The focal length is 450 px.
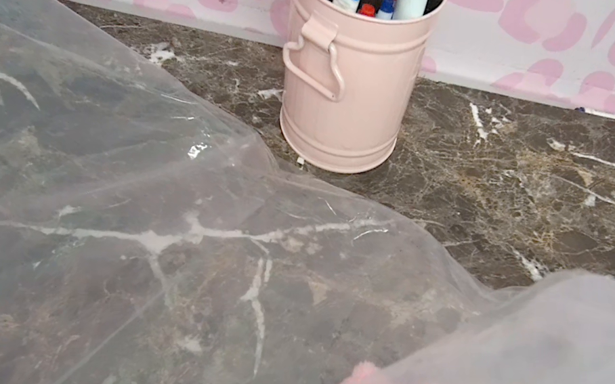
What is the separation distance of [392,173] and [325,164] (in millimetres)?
52

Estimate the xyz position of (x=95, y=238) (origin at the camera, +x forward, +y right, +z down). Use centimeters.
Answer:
(28.6, -12.6, 2.8)

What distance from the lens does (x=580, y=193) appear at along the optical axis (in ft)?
1.151

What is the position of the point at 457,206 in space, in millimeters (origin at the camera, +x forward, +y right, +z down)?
(328, 111, 11)

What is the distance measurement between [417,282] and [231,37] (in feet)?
0.838

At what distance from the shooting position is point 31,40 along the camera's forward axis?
1.252ft

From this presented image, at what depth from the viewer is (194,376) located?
0.242 m

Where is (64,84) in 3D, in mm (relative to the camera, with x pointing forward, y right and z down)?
(359, -174, -70)

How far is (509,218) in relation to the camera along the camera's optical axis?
0.327 meters

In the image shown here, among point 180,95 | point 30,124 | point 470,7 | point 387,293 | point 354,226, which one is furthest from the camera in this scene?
point 470,7

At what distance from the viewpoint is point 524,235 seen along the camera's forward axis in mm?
319

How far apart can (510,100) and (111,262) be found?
1.139ft

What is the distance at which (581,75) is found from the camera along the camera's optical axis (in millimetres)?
422

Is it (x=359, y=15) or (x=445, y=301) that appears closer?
(x=359, y=15)

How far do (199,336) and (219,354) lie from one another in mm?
15

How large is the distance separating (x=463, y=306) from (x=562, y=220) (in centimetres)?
11.9

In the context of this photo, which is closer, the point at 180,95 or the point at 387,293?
the point at 387,293

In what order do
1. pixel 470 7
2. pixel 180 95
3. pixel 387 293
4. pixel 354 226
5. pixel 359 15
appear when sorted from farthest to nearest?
pixel 470 7
pixel 180 95
pixel 354 226
pixel 387 293
pixel 359 15

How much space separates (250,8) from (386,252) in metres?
0.250

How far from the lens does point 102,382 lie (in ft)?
0.776

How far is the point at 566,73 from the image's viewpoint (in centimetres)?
42.3

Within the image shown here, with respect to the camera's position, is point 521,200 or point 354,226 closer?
point 354,226

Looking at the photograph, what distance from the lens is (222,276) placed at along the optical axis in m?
0.278
